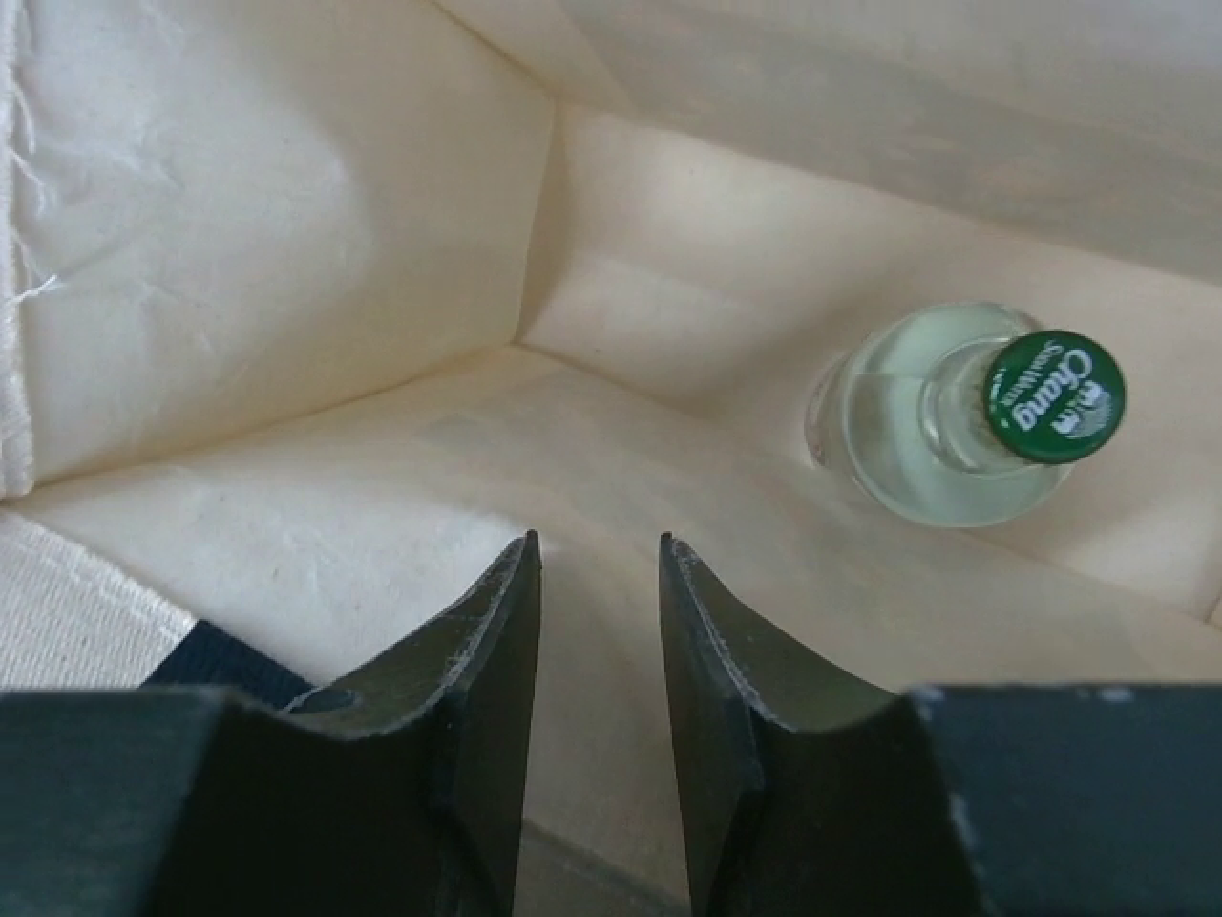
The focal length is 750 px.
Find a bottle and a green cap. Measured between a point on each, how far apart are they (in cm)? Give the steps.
Bottle: at (965, 409), depth ≈ 16.0 cm
Green cap: at (1054, 386), depth ≈ 14.7 cm
Difference in the image plane ≈ 1.2 cm
Depth difference = 16.0 - 14.7 = 1.3 cm
Total distance = sqrt(difference in the image plane^2 + depth difference^2) = sqrt(1.2^2 + 1.3^2) = 1.8 cm
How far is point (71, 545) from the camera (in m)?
0.137
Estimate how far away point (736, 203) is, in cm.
32.2
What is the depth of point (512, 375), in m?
0.300
